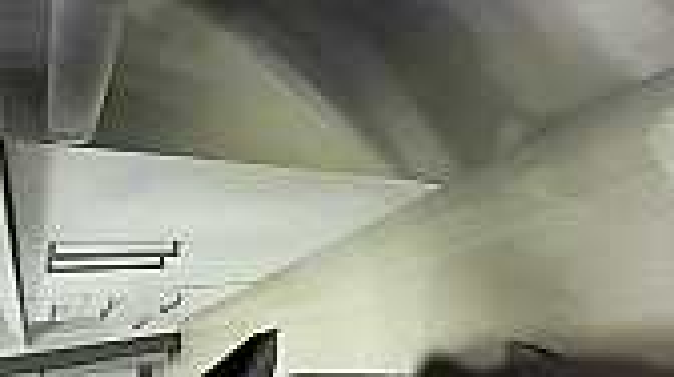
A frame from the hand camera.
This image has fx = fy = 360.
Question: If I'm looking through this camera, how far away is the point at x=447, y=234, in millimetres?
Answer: The depth is 860mm.

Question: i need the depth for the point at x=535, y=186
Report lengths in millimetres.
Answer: 717mm or so.

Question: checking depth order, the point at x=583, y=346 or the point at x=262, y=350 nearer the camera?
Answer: The point at x=262, y=350 is the nearer one.

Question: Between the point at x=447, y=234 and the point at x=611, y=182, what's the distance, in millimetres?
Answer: It's about 339mm.

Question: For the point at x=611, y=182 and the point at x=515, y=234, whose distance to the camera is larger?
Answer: The point at x=515, y=234 is farther.

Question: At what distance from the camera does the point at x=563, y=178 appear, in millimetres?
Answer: 681mm.

